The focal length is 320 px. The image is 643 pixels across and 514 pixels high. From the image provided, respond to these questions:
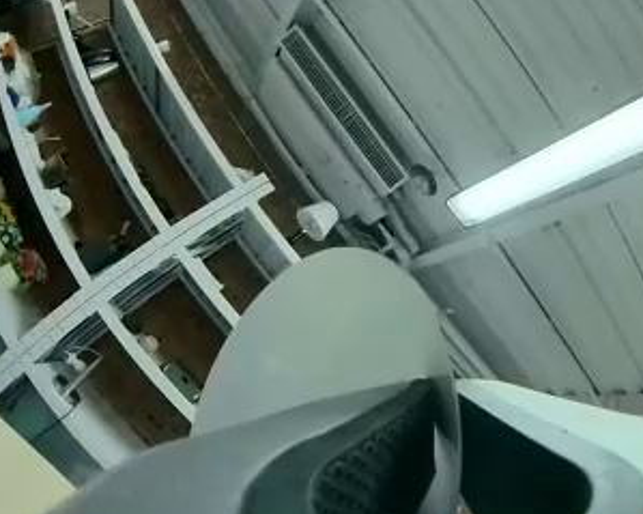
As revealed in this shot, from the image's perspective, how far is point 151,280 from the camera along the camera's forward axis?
1.88 meters

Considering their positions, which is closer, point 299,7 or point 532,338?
point 299,7

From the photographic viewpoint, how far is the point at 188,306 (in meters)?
1.97

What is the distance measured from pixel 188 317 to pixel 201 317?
0.241ft

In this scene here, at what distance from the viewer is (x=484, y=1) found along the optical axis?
110.0 cm

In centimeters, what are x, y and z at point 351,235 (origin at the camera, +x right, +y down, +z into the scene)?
(21.5, -15.8, 241.1)

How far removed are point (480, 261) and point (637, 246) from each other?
1032 mm

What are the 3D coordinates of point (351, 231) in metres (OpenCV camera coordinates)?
(0.215, -0.190, 2.413)

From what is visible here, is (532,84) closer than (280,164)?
Yes

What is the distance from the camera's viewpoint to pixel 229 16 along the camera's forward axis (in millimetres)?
2648

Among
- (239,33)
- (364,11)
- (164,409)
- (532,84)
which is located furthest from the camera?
(239,33)

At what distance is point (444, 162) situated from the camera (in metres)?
1.82

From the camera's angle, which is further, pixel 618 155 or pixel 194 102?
pixel 194 102

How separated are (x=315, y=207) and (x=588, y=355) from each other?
6.993ft

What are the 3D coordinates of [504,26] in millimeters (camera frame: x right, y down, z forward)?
(768, -1072, 1105)

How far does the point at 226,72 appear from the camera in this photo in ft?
8.03

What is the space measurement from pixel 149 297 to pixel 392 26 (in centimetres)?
205.3

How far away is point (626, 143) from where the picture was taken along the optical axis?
0.73 metres

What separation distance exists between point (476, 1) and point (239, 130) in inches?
72.28

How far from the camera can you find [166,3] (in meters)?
2.43

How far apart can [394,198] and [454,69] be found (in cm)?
102.5

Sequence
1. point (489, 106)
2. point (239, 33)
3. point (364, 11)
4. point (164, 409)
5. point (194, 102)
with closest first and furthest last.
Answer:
1. point (489, 106)
2. point (364, 11)
3. point (164, 409)
4. point (194, 102)
5. point (239, 33)

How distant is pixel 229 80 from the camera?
2.47 metres
